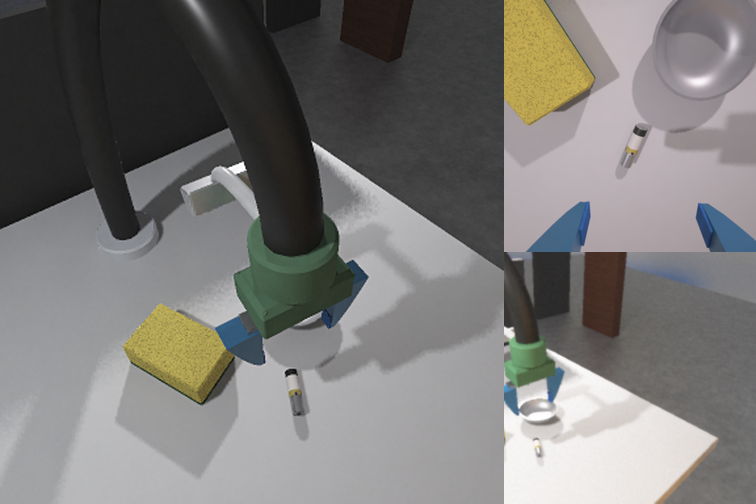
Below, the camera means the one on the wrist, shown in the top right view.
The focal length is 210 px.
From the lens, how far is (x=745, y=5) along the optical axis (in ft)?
0.57

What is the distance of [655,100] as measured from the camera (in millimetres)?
222

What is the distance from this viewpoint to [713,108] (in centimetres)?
22.8

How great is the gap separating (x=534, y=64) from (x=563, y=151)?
0.11 metres

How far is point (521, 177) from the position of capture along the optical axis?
0.25 m

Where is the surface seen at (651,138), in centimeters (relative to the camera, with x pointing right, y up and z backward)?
(2.5, -1.5, -23.8)

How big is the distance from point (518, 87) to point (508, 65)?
1.8 centimetres

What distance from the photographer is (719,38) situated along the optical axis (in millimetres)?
198

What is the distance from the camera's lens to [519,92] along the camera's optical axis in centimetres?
17.2

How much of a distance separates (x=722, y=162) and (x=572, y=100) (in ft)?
0.63

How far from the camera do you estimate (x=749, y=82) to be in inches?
8.65

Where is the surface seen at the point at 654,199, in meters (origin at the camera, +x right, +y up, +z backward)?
(0.032, -0.097, -0.271)

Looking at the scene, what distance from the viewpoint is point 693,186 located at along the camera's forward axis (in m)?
0.27

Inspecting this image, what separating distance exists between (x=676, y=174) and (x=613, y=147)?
3.44 inches

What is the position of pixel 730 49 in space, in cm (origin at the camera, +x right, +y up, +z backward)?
(9.7, 7.3, -20.0)

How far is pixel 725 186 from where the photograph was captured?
0.881 feet
